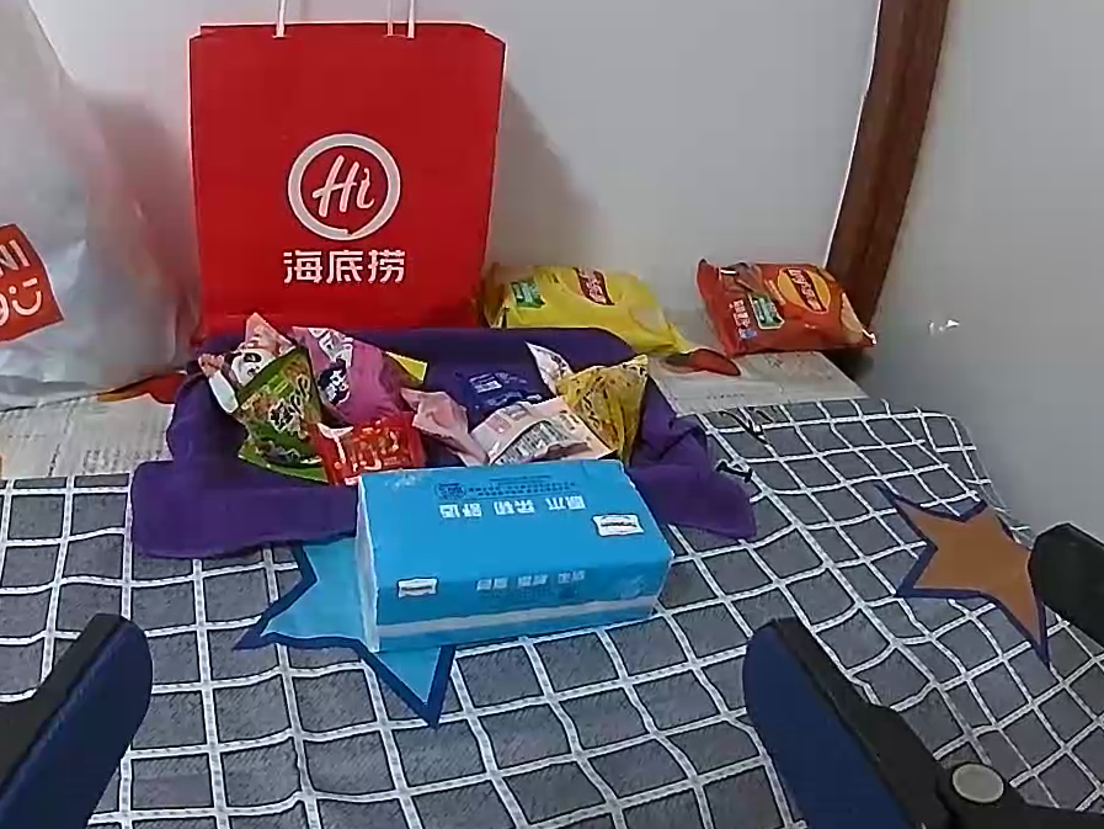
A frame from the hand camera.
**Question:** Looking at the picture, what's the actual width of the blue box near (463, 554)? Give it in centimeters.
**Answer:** 9.1 centimeters

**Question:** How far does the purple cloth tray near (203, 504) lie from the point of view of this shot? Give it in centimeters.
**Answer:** 41.1 centimeters

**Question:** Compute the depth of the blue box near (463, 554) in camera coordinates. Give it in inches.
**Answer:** 14.3 inches

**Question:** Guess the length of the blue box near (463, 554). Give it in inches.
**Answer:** 6.2 inches

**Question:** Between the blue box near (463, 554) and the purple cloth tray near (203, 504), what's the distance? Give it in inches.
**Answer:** 6.1 inches

